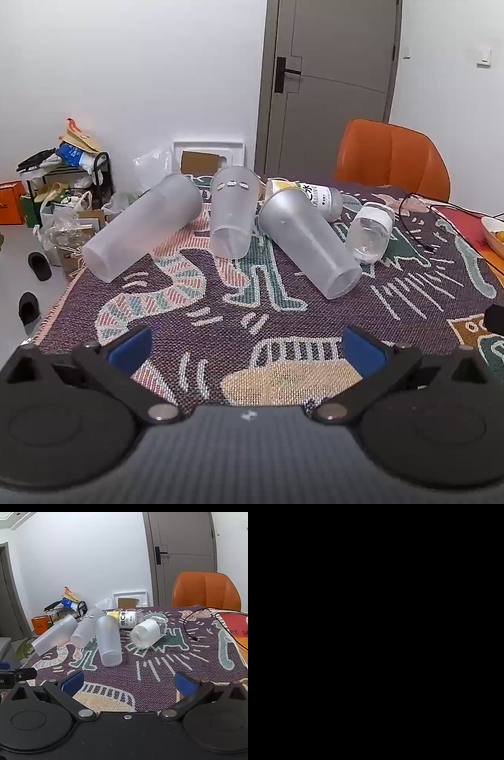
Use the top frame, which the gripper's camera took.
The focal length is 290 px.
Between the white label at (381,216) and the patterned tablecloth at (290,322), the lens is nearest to the patterned tablecloth.
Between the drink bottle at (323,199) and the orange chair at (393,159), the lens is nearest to the drink bottle.
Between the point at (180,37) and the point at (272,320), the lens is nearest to the point at (272,320).
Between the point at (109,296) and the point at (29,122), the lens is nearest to the point at (109,296).
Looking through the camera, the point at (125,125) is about 157.9 cm away.
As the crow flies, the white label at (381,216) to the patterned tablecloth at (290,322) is 21.1 cm.
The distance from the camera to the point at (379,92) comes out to 152.1 cm.
